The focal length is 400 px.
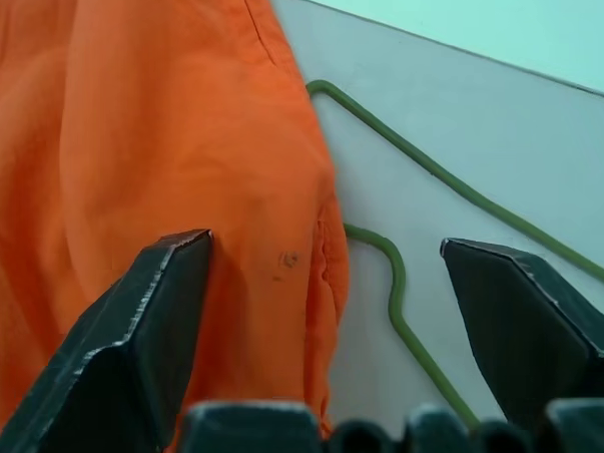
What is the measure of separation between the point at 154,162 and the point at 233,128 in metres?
0.024

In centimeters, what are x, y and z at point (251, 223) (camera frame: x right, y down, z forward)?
(-1.2, -0.1, 9.8)

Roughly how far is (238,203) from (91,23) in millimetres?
73

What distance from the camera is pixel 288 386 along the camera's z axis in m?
0.091

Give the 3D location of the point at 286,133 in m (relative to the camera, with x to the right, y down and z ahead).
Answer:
(-0.004, -0.027, 0.114)

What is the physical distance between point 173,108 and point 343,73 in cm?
6.6

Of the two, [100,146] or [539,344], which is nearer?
[539,344]

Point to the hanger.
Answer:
(396, 304)

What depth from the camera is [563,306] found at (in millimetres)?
64

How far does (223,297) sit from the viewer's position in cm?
9.6

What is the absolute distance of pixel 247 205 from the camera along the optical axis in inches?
3.93

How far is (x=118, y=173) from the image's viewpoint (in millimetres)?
103

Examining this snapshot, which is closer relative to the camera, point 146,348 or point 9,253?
point 146,348

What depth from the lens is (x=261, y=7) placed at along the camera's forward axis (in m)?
0.142

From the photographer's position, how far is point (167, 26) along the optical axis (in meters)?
0.123

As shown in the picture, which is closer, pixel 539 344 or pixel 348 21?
pixel 539 344

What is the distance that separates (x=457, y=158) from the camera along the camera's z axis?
136 mm

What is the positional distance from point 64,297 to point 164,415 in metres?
0.052
